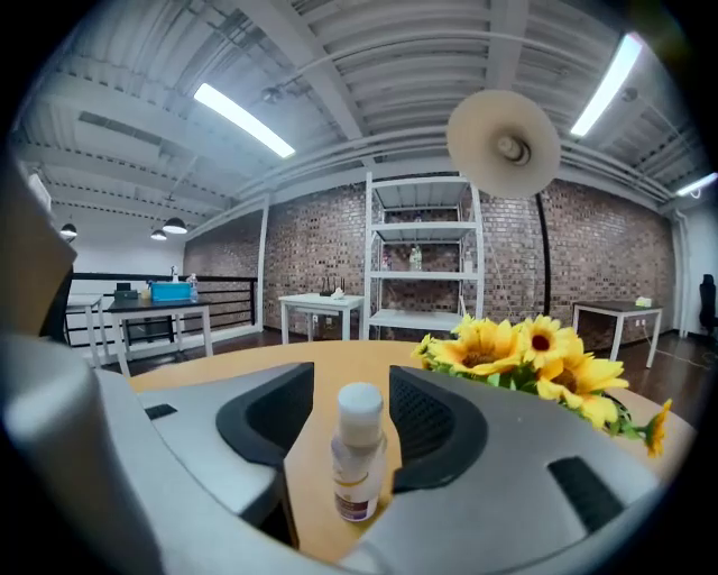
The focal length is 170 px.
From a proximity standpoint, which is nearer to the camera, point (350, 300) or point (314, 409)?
point (314, 409)

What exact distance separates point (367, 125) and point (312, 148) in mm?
984

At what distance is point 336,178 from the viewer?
2435mm

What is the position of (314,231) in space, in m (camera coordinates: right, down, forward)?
(-0.651, -0.786, 2.584)

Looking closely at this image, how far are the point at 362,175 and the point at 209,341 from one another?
8.978 ft

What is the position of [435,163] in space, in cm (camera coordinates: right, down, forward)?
(108.5, -159.9, 189.4)

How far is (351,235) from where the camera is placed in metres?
2.348

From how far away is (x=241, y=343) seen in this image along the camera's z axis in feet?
7.288

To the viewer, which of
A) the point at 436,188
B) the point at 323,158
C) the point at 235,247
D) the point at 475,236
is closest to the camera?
the point at 436,188

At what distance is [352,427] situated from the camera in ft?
0.259

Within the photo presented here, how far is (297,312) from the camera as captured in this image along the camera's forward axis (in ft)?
8.855

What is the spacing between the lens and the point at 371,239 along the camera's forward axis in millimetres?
1533

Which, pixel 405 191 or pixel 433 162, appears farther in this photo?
pixel 433 162

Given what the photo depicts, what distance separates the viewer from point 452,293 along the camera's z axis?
183.6 cm

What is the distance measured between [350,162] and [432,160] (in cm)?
120.2

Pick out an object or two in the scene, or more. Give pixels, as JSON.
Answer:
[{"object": "small clear bottle", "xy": [360, 461]}]

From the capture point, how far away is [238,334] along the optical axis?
248.6 centimetres

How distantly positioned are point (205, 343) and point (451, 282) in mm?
2573
